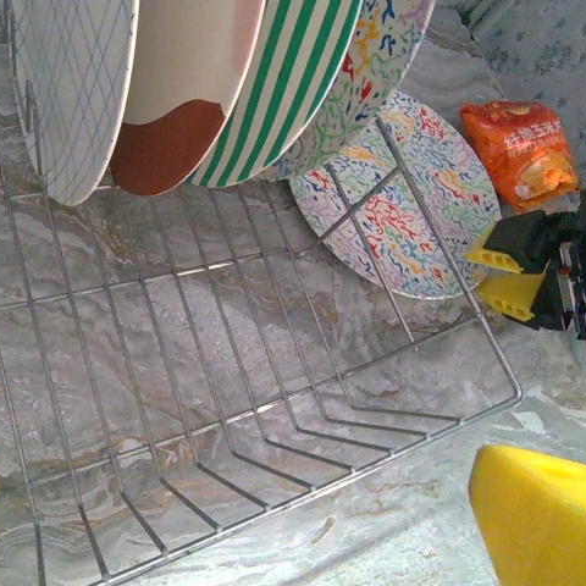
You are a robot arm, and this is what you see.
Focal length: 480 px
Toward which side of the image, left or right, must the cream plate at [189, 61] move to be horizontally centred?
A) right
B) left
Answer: A
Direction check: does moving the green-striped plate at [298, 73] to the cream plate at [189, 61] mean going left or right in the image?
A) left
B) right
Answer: A
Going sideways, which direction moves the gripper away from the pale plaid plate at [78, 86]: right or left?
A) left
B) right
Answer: B
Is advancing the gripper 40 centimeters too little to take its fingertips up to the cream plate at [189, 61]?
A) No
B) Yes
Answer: A
